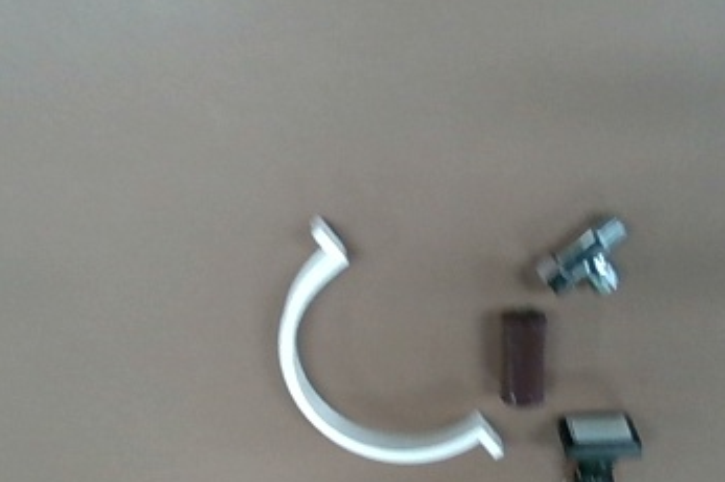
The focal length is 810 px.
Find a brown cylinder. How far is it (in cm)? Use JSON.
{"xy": [523, 326], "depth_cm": 52.1}
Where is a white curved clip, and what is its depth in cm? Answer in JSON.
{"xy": [389, 447], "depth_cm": 56.3}
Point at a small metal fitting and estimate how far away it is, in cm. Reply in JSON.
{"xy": [579, 263], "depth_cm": 50.6}
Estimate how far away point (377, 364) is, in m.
0.552
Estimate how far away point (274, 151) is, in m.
0.500
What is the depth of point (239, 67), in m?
0.481
